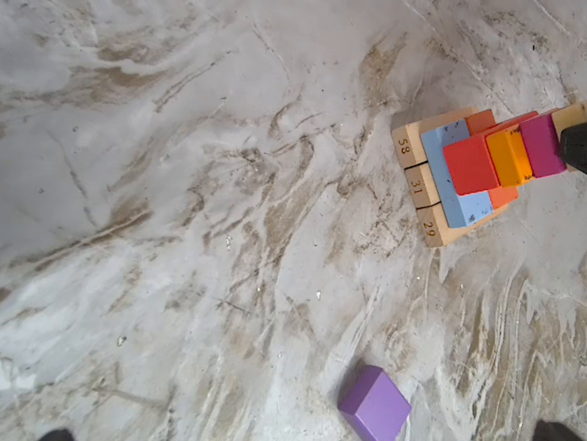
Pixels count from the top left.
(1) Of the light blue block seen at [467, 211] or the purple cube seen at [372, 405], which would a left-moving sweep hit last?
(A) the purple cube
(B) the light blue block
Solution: A
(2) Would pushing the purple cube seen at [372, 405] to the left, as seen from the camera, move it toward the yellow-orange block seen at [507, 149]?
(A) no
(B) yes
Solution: A
